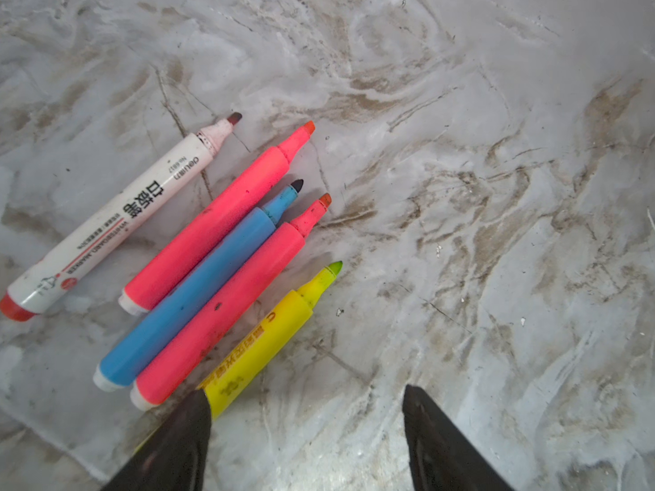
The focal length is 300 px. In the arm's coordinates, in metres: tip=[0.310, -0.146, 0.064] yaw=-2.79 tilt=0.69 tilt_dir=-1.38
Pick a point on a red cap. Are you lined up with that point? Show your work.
Red cap: pixel (8, 305)
Going straight down, the gripper lands at: (291, 373)
Gap right in the picture ~ -0.118 m
Gap up in the picture ~ 0.030 m
Picture right, in the arm's axes = (cos(yaw), sin(yaw)) = (cos(-2.79), sin(-2.79)) = (-0.939, -0.344)
Picture up, in the arm's axes = (-sin(yaw), cos(yaw)) = (0.344, -0.939)
Move = gap right * picture right + gap up * picture up = -0.118 * (-0.939, -0.344) + 0.030 * (0.344, -0.939) = (0.121, 0.012) m
New position = tip + move = (0.310, -0.146) + (0.121, 0.012) = (0.431, -0.134) m
Distance to move = sqrt(0.121**2 + 0.012**2) = 0.122 m
Lined up (within 0.02 m)? 0.122 >= 0.02, so no
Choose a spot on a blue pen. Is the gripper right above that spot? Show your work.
Blue pen: pixel (127, 359)
Going straight down, the gripper lands at: (291, 373)
Gap right in the picture ~ -0.070 m
Gap up in the picture ~ 0.010 m
Picture right, in the arm's axes = (cos(yaw), sin(yaw)) = (cos(-2.79), sin(-2.79)) = (-0.939, -0.344)
Picture up, in the arm's axes = (-sin(yaw), cos(yaw)) = (0.344, -0.939)
Move = gap right * picture right + gap up * picture up = -0.070 * (-0.939, -0.344) + 0.010 * (0.344, -0.939) = (0.069, 0.015) m
New position = tip + move = (0.310, -0.146) + (0.069, 0.015) = (0.379, -0.131) m
Distance to move = sqrt(0.069**2 + 0.015**2) = 0.071 m
Lined up (within 0.02 m)? 0.071 >= 0.02, so no
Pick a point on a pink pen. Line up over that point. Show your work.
Pink pen: pixel (199, 337)
Going straight down, the gripper lands at: (291, 373)
Gap right in the picture ~ -0.042 m
Gap up in the picture ~ 0.017 m
Picture right, in the arm's axes = (cos(yaw), sin(yaw)) = (cos(-2.79), sin(-2.79)) = (-0.939, -0.344)
Picture up, in the arm's axes = (-sin(yaw), cos(yaw)) = (0.344, -0.939)
Move = gap right * picture right + gap up * picture up = -0.042 * (-0.939, -0.344) + 0.017 * (0.344, -0.939) = (0.045, -0.002) m
New position = tip + move = (0.310, -0.146) + (0.045, -0.002) = (0.355, -0.148) m
Distance to move = sqrt(0.045**2 + (-0.002)**2) = 0.045 m
Lined up before the move (within 0.02 m)? 0.045 >= 0.02, so no
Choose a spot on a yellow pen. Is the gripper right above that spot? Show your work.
Yellow pen: pixel (231, 376)
Going straight down, the gripper lands at: (291, 373)
Gap right in the picture ~ -0.027 m
Gap up in the picture ~ 0.002 m
Picture right, in the arm's axes = (cos(yaw), sin(yaw)) = (cos(-2.79), sin(-2.79)) = (-0.939, -0.344)
Picture up, in the arm's axes = (-sin(yaw), cos(yaw)) = (0.344, -0.939)
Move = gap right * picture right + gap up * picture up = -0.027 * (-0.939, -0.344) + 0.002 * (0.344, -0.939) = (0.026, 0.007) m
New position = tip + move = (0.310, -0.146) + (0.026, 0.007) = (0.336, -0.139) m
Distance to move = sqrt(0.026**2 + 0.007**2) = 0.027 m
Lined up (within 0.02 m)? 0.027 >= 0.02, so no
